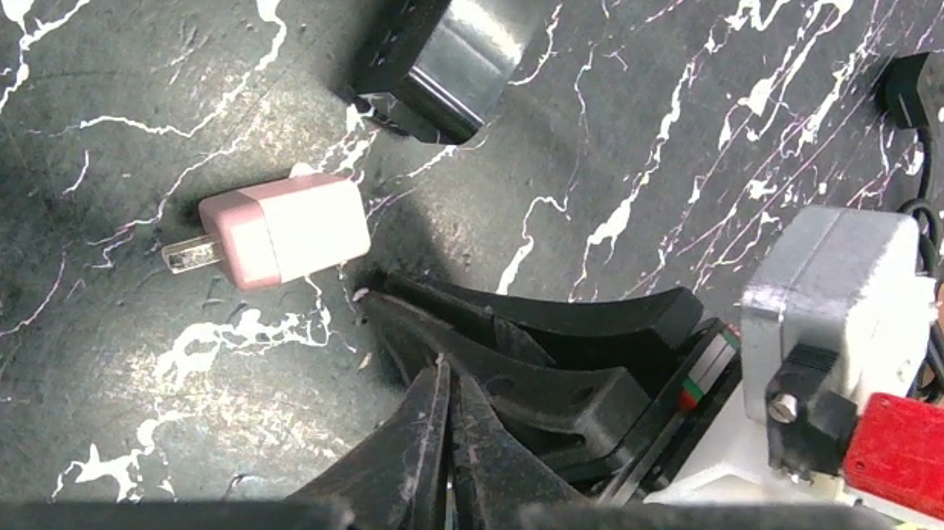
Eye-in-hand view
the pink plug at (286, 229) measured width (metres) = 0.031
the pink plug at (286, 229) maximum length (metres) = 0.070
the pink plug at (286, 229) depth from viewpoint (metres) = 0.201
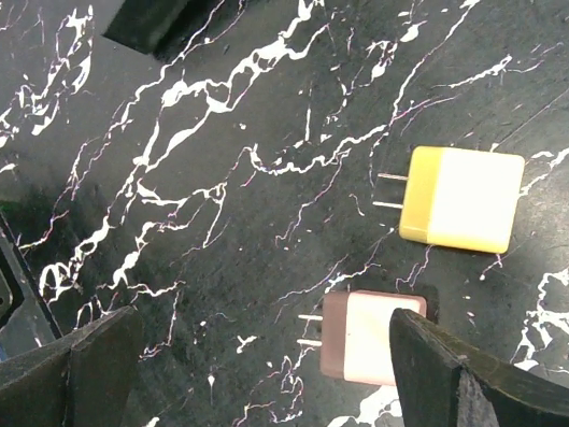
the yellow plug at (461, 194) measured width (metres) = 0.044
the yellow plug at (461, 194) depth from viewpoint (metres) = 0.191
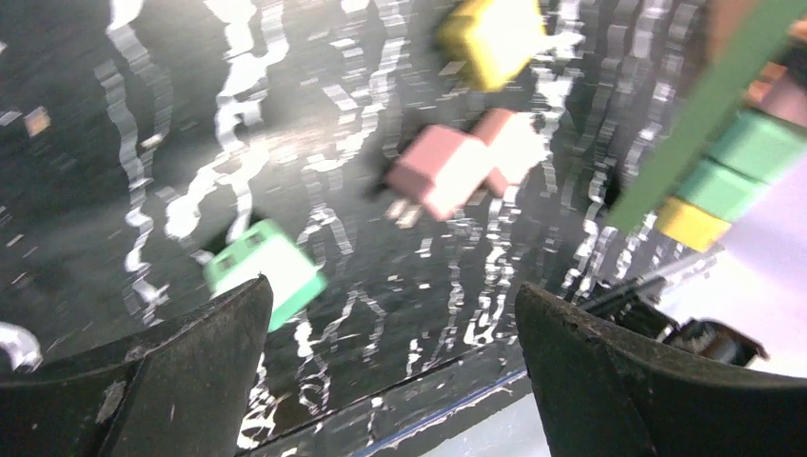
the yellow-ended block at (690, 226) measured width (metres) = 0.033
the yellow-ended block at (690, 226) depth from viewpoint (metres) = 0.352
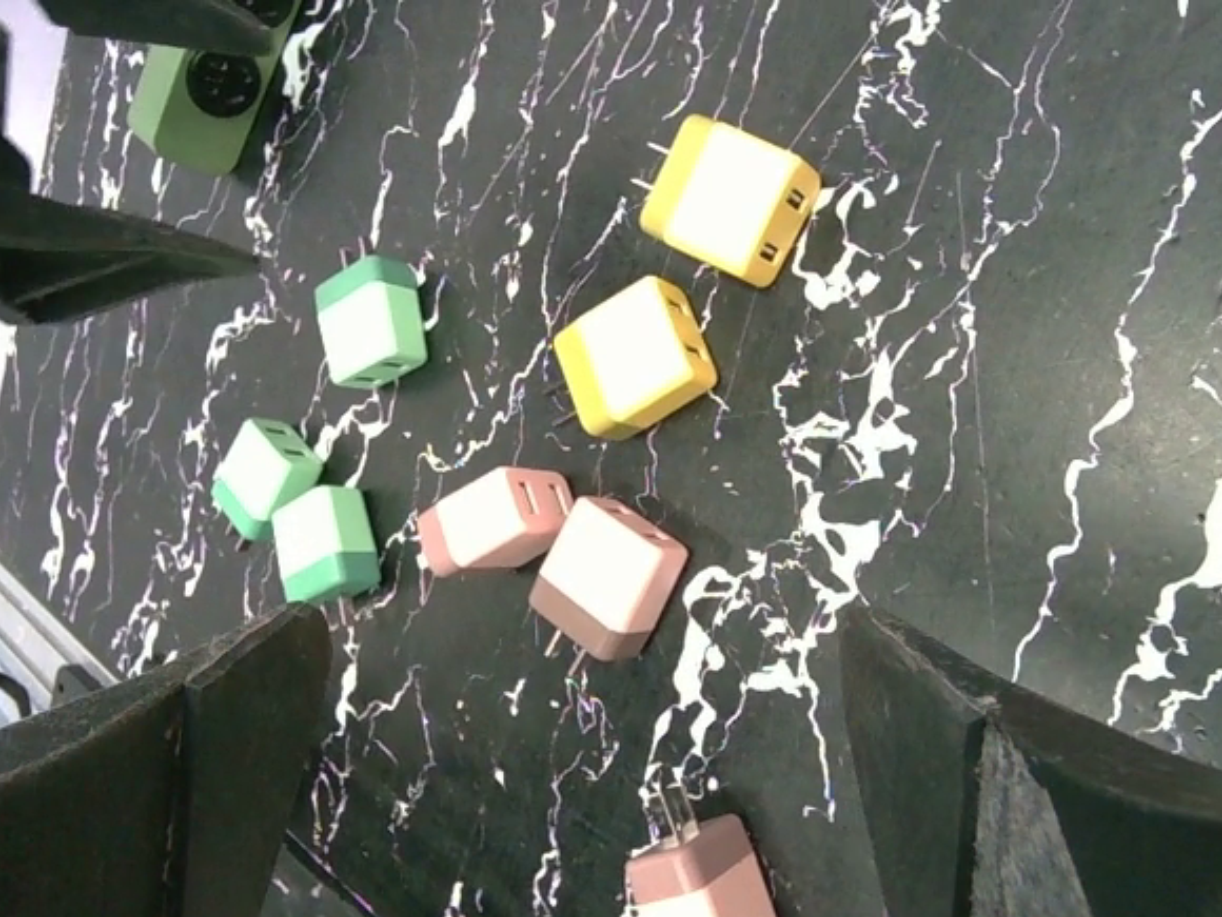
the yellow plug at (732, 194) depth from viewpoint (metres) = 0.286
